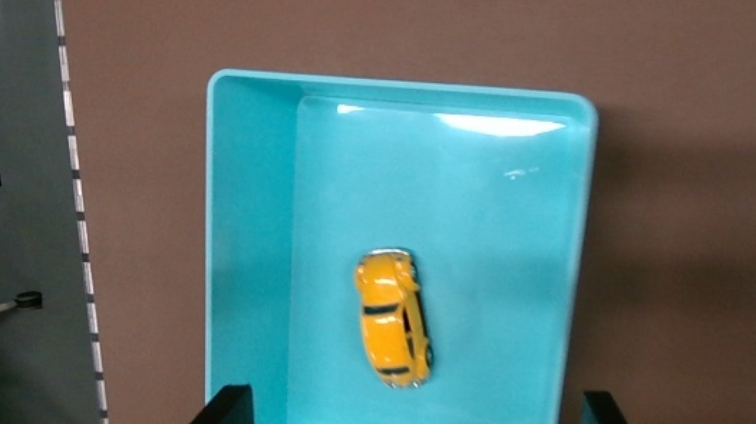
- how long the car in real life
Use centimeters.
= 10.9
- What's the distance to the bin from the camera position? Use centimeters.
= 42.0
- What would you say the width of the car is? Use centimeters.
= 4.8
